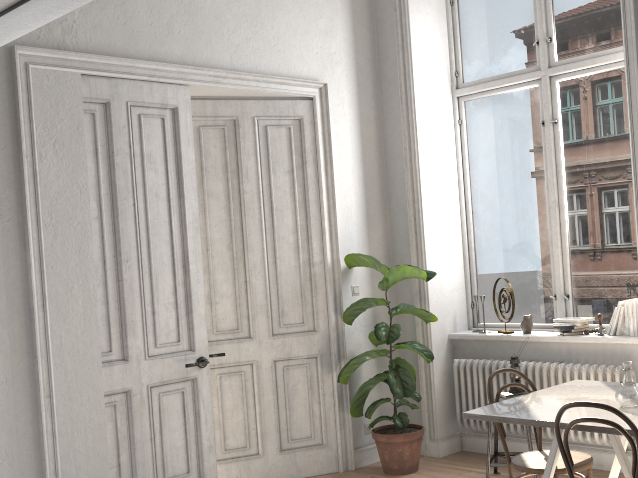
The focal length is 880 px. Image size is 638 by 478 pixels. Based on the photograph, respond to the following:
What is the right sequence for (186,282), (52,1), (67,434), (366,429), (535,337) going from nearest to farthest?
(52,1), (67,434), (186,282), (535,337), (366,429)

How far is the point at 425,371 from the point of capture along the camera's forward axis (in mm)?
6860

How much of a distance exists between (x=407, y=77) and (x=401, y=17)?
47 centimetres

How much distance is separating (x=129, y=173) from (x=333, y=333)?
1.98 metres

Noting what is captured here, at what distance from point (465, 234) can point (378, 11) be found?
1.92m

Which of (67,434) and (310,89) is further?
(310,89)

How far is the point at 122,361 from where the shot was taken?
18.0 ft

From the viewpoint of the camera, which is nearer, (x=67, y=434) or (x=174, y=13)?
(x=67, y=434)

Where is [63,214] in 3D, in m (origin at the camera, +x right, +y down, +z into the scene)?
(-1.48, -0.14, 5.25)

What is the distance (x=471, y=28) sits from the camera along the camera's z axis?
7.04 metres

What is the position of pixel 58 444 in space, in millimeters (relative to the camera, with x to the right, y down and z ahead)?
(-1488, 1180, 5145)

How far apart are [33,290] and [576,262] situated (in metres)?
3.75

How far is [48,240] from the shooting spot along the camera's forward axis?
5184 mm

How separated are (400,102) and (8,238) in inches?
126

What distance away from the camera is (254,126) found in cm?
649

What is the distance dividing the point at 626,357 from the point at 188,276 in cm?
299

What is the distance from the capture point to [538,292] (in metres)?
6.66

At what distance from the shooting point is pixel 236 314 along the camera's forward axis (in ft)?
21.0

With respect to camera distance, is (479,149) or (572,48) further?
(479,149)

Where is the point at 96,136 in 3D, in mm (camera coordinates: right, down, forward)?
(-1342, -616, 5460)

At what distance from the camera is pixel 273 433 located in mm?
6442

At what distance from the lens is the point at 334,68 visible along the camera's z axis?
6.80 meters

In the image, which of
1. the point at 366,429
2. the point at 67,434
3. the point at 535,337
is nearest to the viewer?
the point at 67,434
